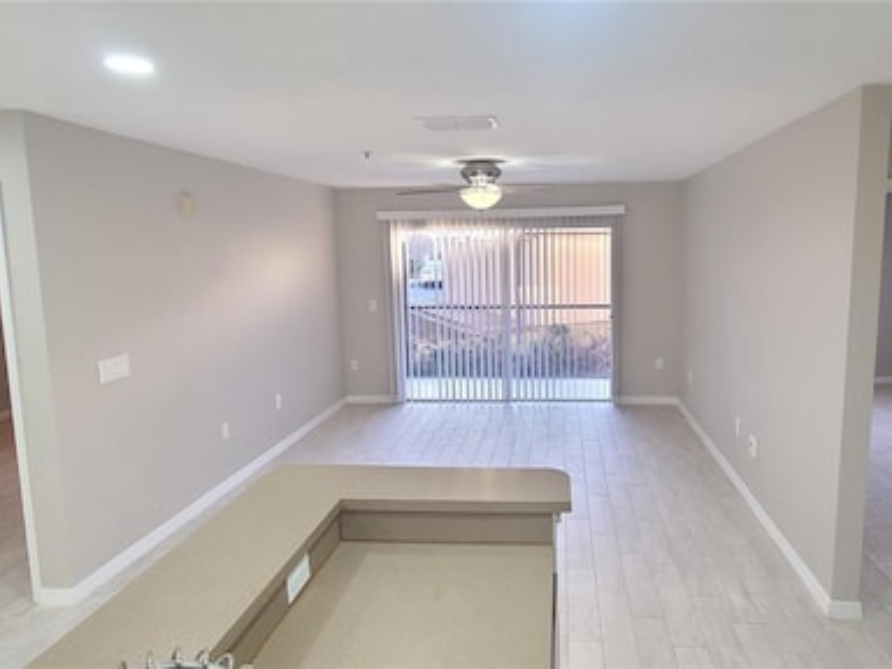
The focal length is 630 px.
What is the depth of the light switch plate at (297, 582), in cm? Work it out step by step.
Endpoints: (306, 554), (288, 604)
Real size ≈ 12.8 cm
Apparent size = sqrt((306 - 288)^2 + (604 - 554)^2) = 53 px
Depth = focal length * real size / apparent size = 630 * 12.8 / 53 = 152.2 cm
